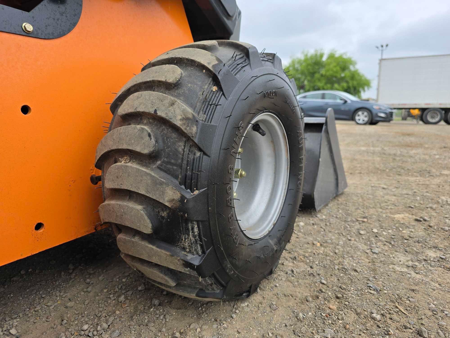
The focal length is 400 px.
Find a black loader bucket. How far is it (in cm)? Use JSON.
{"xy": [322, 162], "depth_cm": 131.4}
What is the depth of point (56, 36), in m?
0.703
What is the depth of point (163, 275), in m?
0.715
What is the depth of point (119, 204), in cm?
69.4
